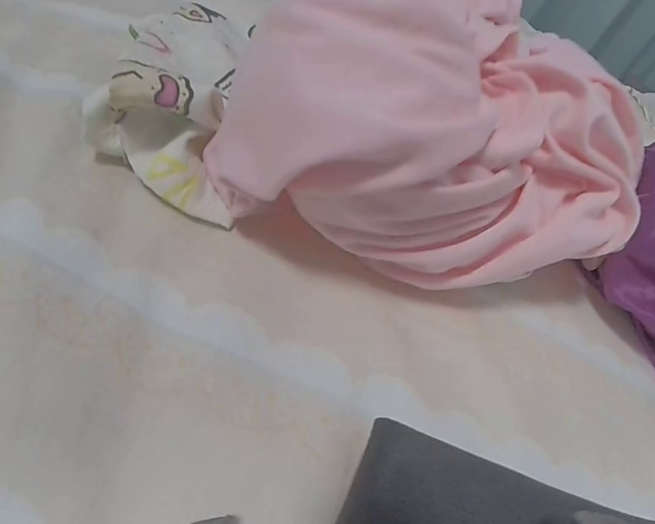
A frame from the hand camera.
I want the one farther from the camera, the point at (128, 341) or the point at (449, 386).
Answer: point at (449, 386)
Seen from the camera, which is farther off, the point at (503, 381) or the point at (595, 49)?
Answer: point at (595, 49)
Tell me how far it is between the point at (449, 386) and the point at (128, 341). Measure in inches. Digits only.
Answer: 4.3
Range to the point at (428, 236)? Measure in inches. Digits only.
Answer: 5.2
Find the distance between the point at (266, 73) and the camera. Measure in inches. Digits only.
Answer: 4.7
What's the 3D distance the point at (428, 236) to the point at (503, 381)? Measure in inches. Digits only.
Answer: 2.7
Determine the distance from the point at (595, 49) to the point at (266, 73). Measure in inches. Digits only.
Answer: 58.0
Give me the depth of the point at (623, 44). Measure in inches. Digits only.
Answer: 40.8
